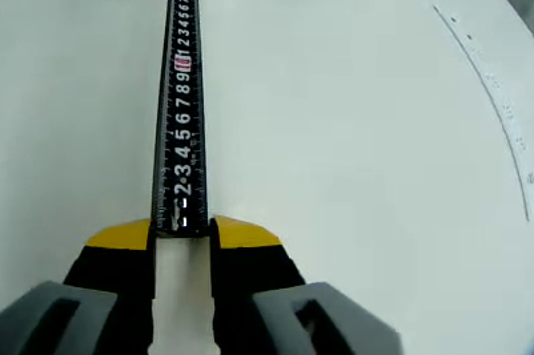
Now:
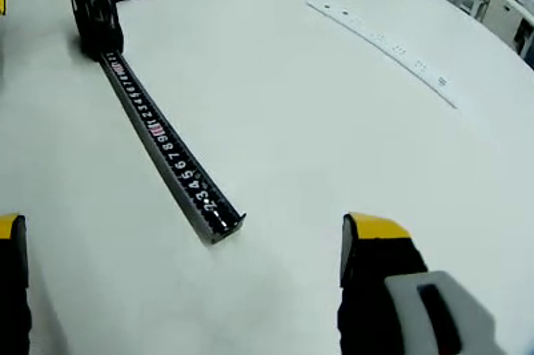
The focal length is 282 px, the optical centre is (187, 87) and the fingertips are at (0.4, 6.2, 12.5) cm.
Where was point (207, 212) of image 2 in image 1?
[174, 195]
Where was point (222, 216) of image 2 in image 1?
[189, 211]
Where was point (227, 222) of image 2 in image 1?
[189, 222]
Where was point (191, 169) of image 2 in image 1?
[191, 130]
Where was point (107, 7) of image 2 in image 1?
out of view
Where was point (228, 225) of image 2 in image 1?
[188, 226]
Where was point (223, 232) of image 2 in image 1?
[177, 231]
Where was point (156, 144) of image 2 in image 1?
[170, 80]
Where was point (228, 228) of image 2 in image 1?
[186, 229]
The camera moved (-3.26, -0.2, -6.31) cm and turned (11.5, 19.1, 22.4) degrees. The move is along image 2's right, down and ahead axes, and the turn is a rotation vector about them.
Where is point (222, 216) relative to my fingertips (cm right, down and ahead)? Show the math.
Same point in image 1: (189, 211)
Lens distortion: large, but it mostly cancels out here
Corrected for the turn = (189, 211) rotated by (-11.5, -19.1, -22.4) degrees = (156, 297)
Disparity in y = 297 - 216 = 81 px
Pixels from centre = 297 - 87 = 210 px
Depth = (focal length × move down - pixels from centre × move ahead) / disparity = (282 × (-0.2) - 210 × (-6.31)) / 81 = (-56.4 - (-1325.1)) / 81 = 1268.7 / 81 = 15.7 cm
Right of the camera ≈ 2.1 cm
Down from the camera ≈ 7.8 cm
From the fingertips = (right, down, depth) - fingertips = (2.1, 7.8, 15.7) - (0.4, 6.2, 12.5) = (1.7, 1.6, 3.2) cm
Between the fingers? no
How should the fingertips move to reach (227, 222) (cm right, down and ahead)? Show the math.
Same point in image 1: (189, 222)
Lens distortion: large, but it mostly cancels out here
Corrected for the turn = (189, 222) rotated by (-11.5, -19.1, -22.4) degrees = (161, 310)
Disparity in y = 310 - 222 = 88 px
Pixels from centre = 310 - 87 = 223 px
Depth = (focal length × move down - pixels from centre × move ahead) / disparity = (282 × (-0.2) - 223 × (-6.31)) / 88 = (-56.4 - (-1407.13)) / 88 = 1350.73 / 88 = 15.3 cm
Right of the camera ≈ 2.3 cm
Down from the camera ≈ 8.1 cm
From the fingertips = (right, down, depth) - fingertips = (2.3, 8.1, 15.3) - (0.4, 6.2, 12.5) = (1.9, 1.9, 2.8) cm
Between the fingers? no
